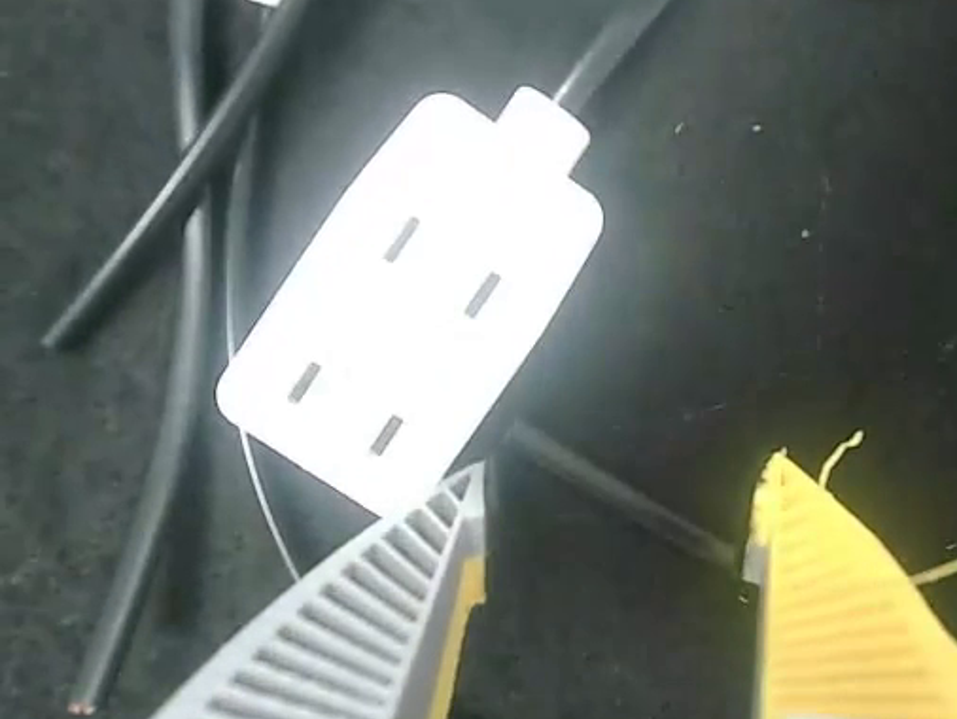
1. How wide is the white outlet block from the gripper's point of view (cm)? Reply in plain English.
About 3.0 centimetres across.
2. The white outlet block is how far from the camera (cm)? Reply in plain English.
It's roughly 10.9 centimetres from the lens.
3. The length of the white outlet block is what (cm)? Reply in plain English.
Estimated 5.8 centimetres.
